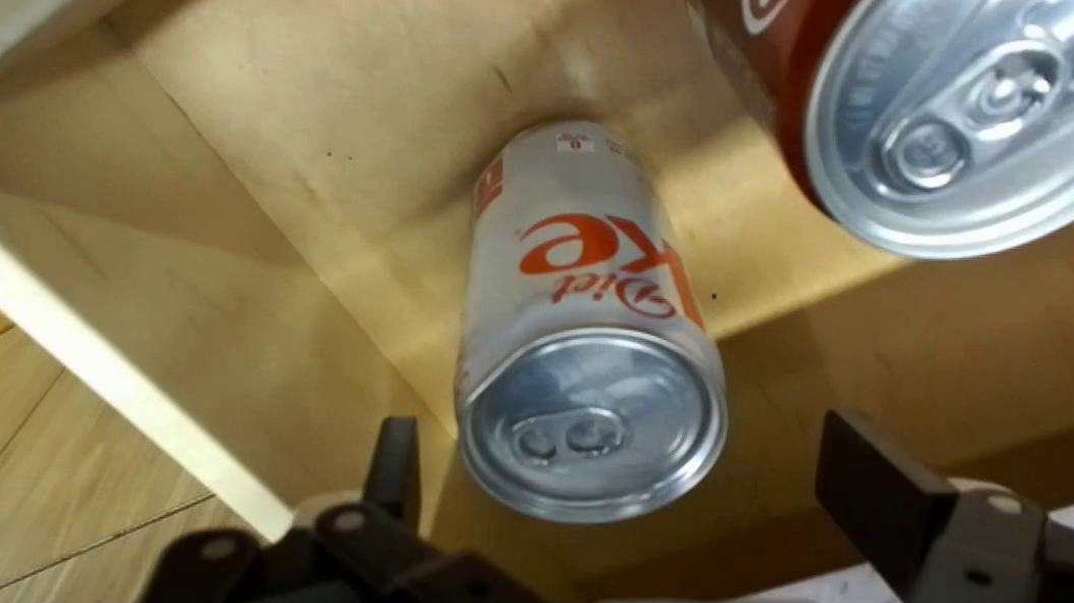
A grasp on the silver Diet Coke can requires a jaw opening of about five centimetres.
